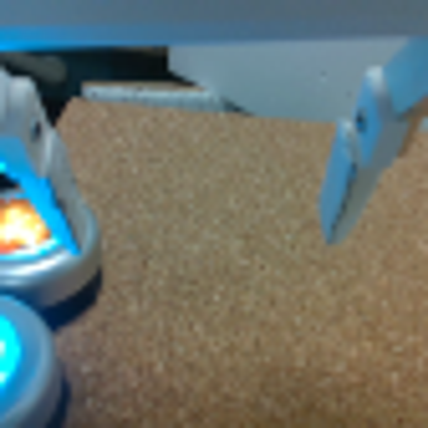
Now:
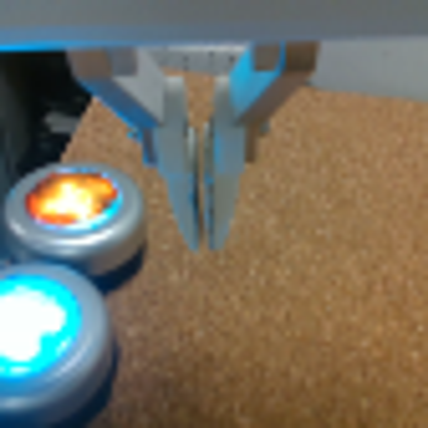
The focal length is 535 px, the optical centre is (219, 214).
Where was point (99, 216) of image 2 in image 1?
[48, 241]
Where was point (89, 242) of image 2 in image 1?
[36, 269]
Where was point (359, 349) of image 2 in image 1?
[333, 373]
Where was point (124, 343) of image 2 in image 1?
[77, 381]
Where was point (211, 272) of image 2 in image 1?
[173, 300]
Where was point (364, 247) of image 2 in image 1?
[333, 267]
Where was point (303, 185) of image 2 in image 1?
[268, 209]
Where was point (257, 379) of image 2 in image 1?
[224, 412]
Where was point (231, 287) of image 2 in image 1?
[195, 315]
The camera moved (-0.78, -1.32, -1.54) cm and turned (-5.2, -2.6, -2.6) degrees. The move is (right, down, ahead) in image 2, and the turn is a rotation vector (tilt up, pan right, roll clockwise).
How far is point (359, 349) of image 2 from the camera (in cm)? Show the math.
Same point in image 1: (333, 373)
Lens distortion: small
Without the rotation = (333, 373) rotated by (5.2, 2.6, 2.6) degrees = (350, 328)
Parallax in y = 328 - 349 = -21 px
Pixels from centre = 328 - 214 = 114 px
Depth = (focal length · move down - pixels from centre · move ahead) / parallax = (535 · (-1.32) - 114 · (-1.54)) / (-21) = (-706.2 - (-175.56)) / (-21) = -530.64 / (-21) = 25.3 cm
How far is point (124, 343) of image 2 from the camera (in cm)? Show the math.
Same point in image 1: (77, 381)
Lens distortion: small
Without the rotation = (77, 381) rotated by (5.2, 2.6, 2.6) degrees = (100, 322)
Parallax in x = 100 - 124 = -24 px
Pixels from centre = 100 - 219 = -119 px
Depth = (focal length · move right - pixels from centre · move ahead) / parallax = (535 · (-0.78) - (-119) · (-1.54)) / (-24) = (-417.3 - 183.26) / (-24) = -600.56 / (-24) = 25.0 cm
